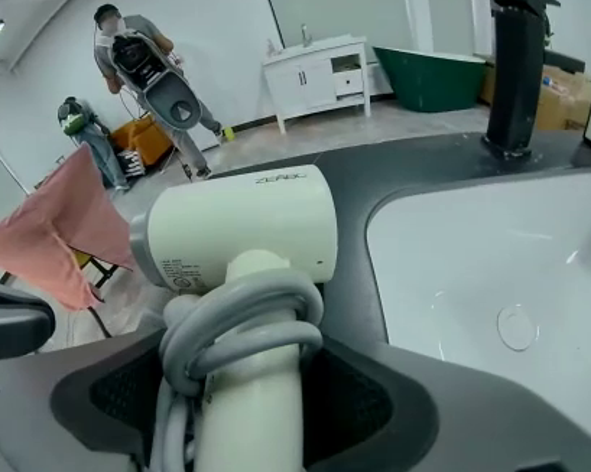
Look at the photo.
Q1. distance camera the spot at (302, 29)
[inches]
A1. 70.4 inches

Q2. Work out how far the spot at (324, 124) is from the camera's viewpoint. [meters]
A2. 2.202 meters

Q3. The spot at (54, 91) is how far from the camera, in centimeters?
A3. 162.5 centimeters

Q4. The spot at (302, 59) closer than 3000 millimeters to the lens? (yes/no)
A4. Yes

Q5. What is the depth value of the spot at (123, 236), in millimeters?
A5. 838 millimeters

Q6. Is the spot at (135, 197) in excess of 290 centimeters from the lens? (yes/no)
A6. No

